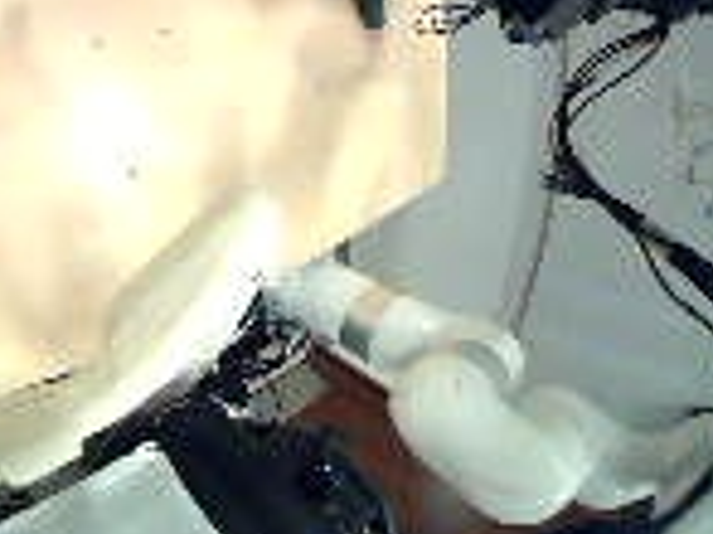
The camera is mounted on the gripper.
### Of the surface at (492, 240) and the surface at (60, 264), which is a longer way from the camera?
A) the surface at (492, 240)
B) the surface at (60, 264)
A

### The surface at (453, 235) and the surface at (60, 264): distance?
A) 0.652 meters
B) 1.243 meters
B

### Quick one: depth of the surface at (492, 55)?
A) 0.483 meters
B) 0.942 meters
B

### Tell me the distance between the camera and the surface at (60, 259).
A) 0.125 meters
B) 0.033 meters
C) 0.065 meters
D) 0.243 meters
D

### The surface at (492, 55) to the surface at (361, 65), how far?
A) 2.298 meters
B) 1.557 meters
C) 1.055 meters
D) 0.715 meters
D

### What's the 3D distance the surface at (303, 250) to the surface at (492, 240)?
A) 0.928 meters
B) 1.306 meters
A

